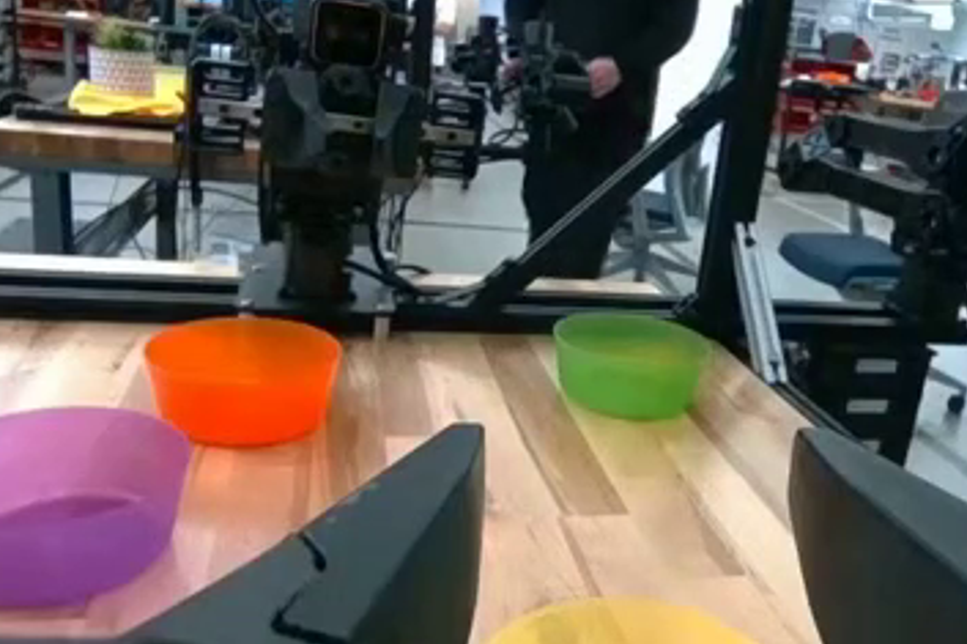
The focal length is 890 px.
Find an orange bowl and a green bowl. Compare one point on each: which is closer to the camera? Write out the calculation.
Orange bowl: pixel (242, 352), depth ≈ 61.3 cm
Green bowl: pixel (631, 360), depth ≈ 70.1 cm
Comparison: 61.3 < 70.1
Closer: orange bowl
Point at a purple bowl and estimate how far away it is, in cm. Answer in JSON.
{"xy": [39, 491], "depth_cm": 44.0}
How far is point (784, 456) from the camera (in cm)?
61.3
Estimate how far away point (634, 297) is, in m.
0.870
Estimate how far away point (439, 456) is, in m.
0.095
